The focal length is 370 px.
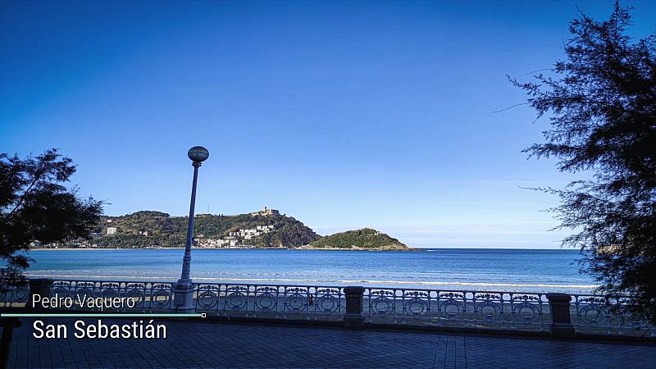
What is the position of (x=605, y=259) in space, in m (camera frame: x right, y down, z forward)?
(3.52, 0.95, 4.73)

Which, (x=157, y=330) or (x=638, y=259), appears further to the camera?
(x=157, y=330)

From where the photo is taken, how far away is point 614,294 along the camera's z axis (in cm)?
495

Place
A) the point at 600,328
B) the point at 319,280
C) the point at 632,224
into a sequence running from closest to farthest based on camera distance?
the point at 632,224
the point at 600,328
the point at 319,280

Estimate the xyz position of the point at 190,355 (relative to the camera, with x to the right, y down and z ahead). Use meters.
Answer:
(-2.77, 3.45, 7.53)

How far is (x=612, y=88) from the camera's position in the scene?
4.87 metres

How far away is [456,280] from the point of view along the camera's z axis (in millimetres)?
52344

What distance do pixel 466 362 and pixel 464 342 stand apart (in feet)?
6.04

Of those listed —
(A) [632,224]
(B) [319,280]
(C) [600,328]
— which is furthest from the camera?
(B) [319,280]

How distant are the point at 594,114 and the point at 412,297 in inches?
284

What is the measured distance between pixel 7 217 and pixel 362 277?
53.3m

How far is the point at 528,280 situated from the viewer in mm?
54250

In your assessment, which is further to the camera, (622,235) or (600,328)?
(600,328)

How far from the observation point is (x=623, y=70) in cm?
475

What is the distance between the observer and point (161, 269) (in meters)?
67.8

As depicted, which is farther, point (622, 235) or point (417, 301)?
point (417, 301)

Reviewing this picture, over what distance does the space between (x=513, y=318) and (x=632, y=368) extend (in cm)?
309

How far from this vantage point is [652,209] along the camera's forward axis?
4.50 meters

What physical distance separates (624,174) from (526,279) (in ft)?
193

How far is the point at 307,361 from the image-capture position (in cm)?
720

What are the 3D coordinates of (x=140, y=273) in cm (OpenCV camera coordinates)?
(-2870, 1363, 5722)

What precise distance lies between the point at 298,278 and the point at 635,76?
5523 cm

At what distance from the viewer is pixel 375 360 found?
736cm
